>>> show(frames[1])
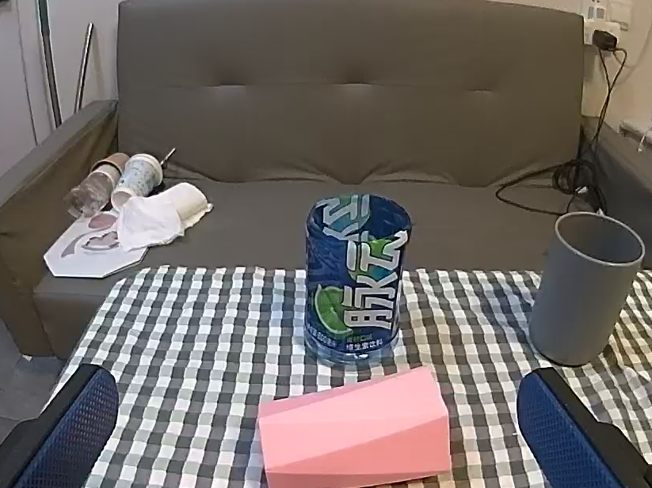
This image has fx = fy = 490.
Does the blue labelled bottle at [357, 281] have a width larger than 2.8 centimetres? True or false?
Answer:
true
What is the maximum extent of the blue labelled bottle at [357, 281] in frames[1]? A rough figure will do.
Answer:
12 centimetres
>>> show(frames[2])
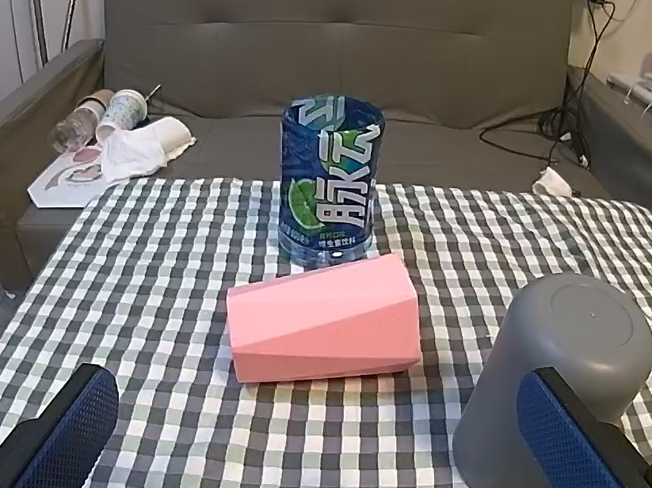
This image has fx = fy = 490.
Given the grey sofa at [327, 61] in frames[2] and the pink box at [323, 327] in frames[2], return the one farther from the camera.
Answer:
the grey sofa
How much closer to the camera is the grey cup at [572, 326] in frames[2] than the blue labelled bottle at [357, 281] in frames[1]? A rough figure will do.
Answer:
13 centimetres
